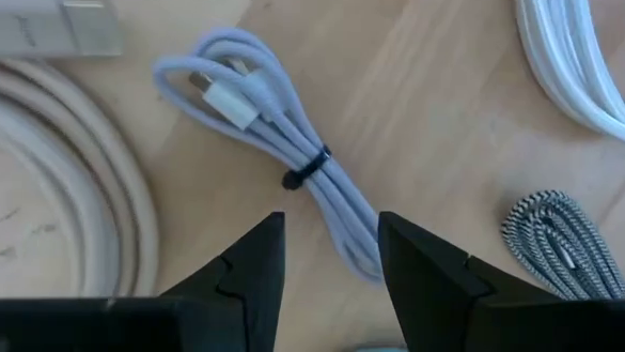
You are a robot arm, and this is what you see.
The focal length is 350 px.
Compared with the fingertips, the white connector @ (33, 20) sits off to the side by 8.1 centimetres to the left.
